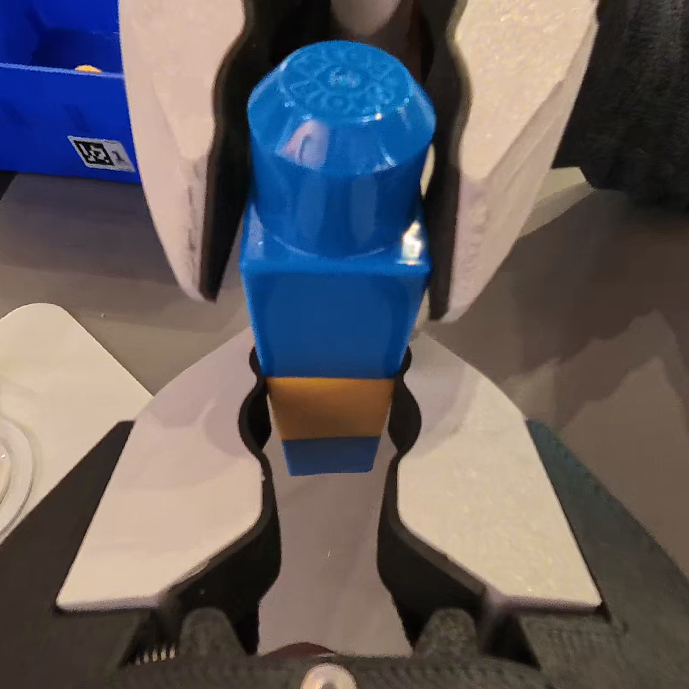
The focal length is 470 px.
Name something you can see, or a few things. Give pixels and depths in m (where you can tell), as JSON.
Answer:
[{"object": "grey table", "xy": [77, 236], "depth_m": 0.362}, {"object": "bin", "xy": [40, 55]}, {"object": "orange block", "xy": [330, 407], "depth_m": 0.114}, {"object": "blue block", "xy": [330, 456], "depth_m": 0.140}]

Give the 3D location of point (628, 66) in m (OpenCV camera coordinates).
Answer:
(0.155, -0.151, 0.268)

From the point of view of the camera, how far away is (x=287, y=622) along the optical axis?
248 millimetres

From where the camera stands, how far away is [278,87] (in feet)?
0.209

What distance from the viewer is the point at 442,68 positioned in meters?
0.081

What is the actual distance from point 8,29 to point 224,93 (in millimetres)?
509

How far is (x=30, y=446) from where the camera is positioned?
283 mm

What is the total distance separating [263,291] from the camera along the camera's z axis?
0.256 feet

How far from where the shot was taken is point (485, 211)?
7.4 cm

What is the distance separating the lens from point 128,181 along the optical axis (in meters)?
0.382

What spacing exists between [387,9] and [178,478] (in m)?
0.118

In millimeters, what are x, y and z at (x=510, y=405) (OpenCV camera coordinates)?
(34, 13, 96)

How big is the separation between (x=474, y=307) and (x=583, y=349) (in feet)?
0.257

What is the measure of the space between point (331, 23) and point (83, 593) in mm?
132

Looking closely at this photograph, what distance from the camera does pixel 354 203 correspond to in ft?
0.215
